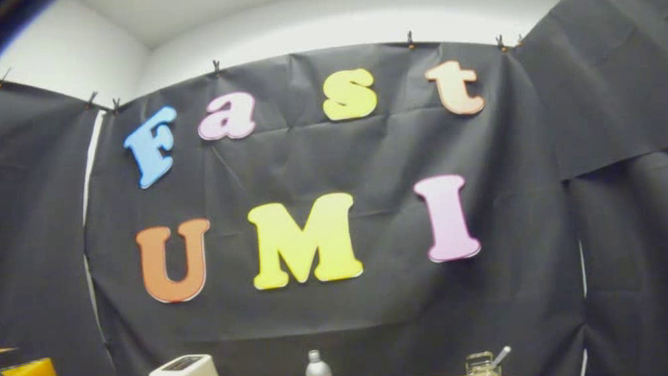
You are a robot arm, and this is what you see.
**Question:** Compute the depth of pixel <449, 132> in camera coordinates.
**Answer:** 1085 mm.

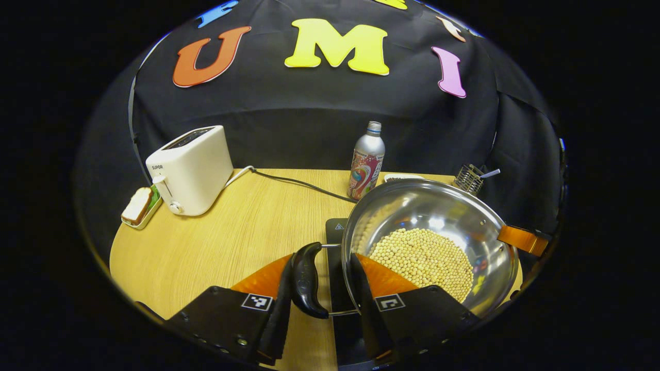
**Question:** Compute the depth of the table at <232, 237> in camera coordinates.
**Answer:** 238 mm.

